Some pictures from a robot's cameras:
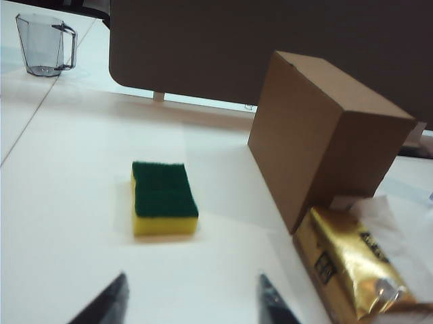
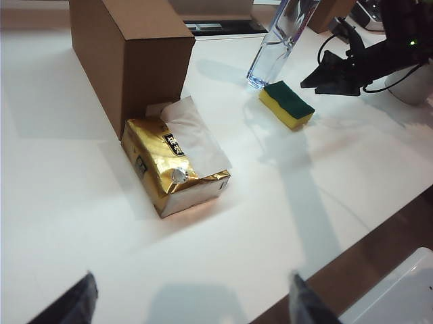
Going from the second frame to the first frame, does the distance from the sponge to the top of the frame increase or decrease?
increase
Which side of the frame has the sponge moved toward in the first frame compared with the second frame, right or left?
left
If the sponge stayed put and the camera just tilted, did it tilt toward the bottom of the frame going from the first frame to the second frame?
yes
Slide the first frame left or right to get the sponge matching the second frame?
right
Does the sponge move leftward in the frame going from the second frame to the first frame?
yes
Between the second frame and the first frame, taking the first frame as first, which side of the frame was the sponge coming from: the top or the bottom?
the bottom
